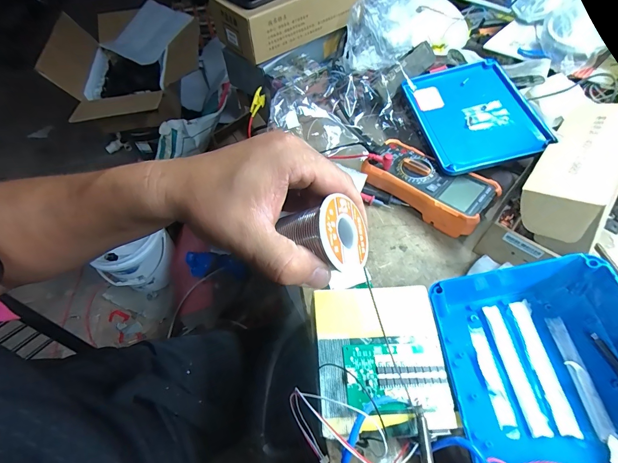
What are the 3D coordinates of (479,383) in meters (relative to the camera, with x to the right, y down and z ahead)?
(0.170, 0.154, 0.332)

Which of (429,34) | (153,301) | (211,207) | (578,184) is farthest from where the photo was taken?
(153,301)

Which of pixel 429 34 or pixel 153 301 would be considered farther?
pixel 153 301

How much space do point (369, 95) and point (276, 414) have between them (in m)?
0.57

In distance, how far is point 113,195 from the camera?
0.23 m

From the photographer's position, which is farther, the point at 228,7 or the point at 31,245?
the point at 228,7

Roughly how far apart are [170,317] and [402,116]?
101.0 cm

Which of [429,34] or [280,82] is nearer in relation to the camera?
[280,82]

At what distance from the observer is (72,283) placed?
1223mm

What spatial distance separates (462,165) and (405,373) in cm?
29.6

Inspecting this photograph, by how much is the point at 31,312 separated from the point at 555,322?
77.6cm

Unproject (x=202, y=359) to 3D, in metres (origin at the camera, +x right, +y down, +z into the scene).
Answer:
(-0.172, 0.207, 0.511)

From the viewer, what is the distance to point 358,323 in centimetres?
31.6

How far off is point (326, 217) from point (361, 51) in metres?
0.52

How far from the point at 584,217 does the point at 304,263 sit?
27.5 cm

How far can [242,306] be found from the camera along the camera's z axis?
1.14m

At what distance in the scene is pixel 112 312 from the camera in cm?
115.1

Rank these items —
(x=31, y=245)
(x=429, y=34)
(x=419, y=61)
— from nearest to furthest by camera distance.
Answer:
(x=31, y=245), (x=419, y=61), (x=429, y=34)

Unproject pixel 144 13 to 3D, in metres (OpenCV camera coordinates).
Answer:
(-0.603, -0.796, 1.171)

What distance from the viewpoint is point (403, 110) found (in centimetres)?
52.6

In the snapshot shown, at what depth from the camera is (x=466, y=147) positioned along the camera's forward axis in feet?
1.53

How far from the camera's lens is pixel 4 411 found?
8.58 inches

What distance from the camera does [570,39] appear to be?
532mm
